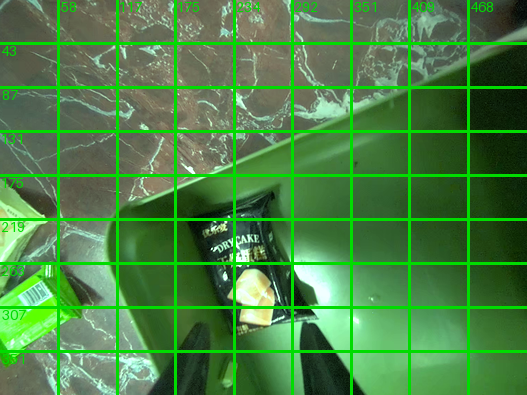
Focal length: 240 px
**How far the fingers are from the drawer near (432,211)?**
approximately 108 millimeters

